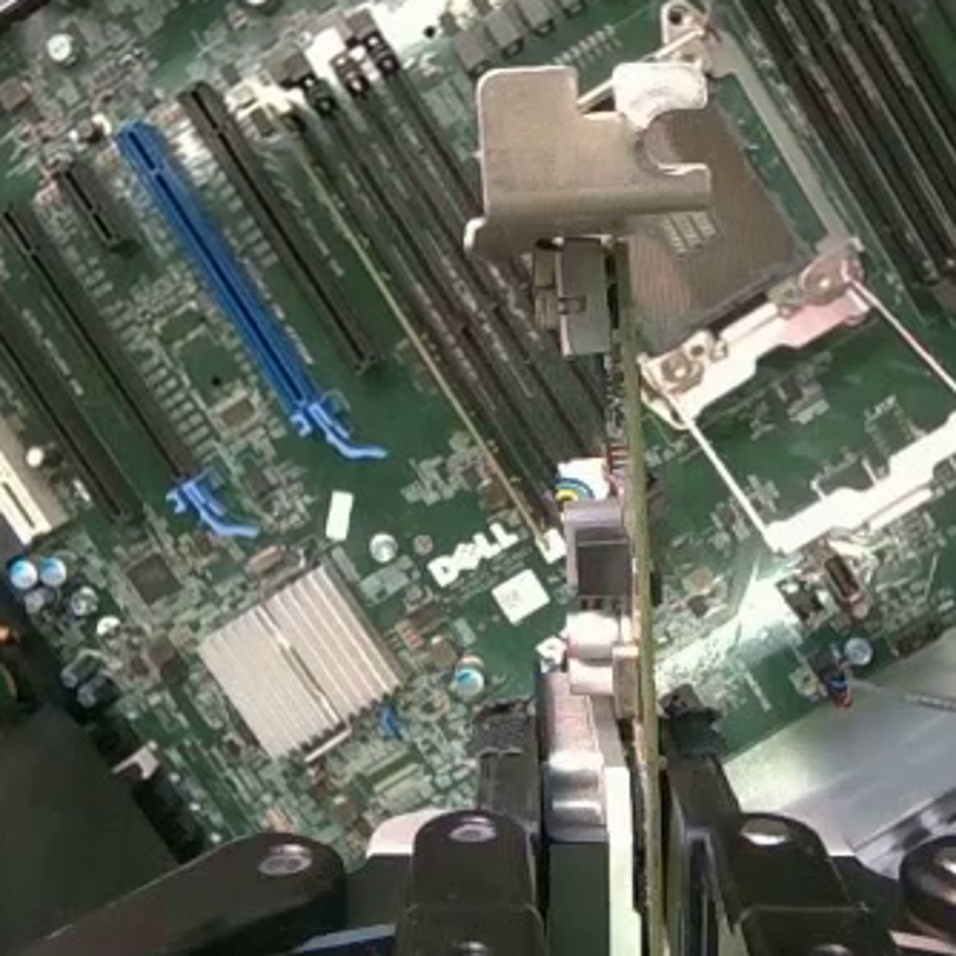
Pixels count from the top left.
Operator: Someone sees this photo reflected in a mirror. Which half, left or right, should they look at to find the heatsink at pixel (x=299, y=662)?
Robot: Right.
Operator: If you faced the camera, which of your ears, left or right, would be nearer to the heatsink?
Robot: Right.
